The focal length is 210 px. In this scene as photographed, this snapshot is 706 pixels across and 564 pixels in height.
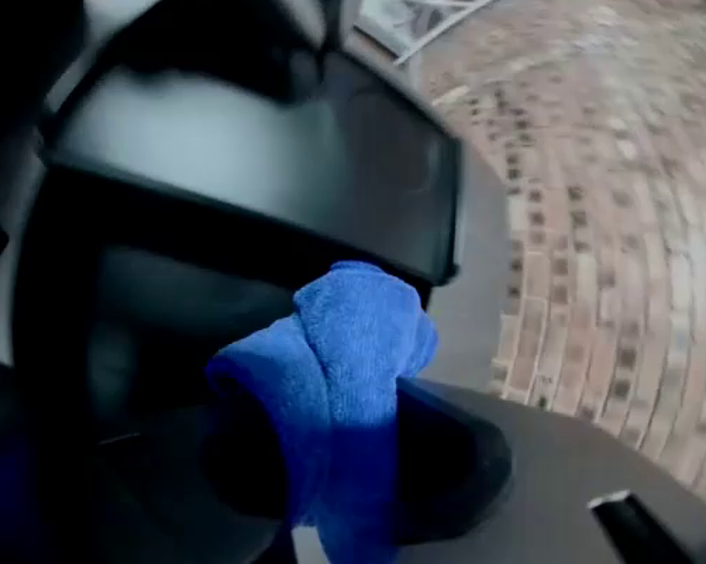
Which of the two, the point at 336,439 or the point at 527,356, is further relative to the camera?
the point at 527,356

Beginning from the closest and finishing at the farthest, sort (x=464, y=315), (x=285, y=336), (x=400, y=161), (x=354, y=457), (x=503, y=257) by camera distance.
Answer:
(x=354, y=457)
(x=285, y=336)
(x=400, y=161)
(x=464, y=315)
(x=503, y=257)

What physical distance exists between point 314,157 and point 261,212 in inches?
1.48

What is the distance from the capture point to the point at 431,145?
13.7 centimetres

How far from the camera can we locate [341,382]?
0.080 m

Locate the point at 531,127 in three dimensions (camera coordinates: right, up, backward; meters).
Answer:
(0.604, 0.512, -0.481)

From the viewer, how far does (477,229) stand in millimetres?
332

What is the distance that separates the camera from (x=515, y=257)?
1.673 ft

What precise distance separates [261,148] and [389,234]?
7.8cm

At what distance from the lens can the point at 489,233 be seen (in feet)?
1.197

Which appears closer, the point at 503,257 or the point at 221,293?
the point at 221,293

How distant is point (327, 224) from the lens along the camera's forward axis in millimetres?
96

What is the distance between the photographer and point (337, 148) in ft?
0.319

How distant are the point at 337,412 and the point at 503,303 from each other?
608mm

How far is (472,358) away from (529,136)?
2.410 feet

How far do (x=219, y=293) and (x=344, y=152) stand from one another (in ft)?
0.380

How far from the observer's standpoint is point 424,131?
0.136 metres

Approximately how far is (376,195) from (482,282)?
32.6 cm

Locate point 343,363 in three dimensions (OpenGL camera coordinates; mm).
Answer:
(-4, -33, -83)

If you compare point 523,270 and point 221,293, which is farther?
point 523,270

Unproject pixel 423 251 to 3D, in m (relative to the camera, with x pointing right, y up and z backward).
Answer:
(0.046, 0.019, -0.133)

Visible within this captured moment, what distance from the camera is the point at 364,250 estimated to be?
10.8cm

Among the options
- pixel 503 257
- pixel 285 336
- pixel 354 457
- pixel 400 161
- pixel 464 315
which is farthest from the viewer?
pixel 503 257
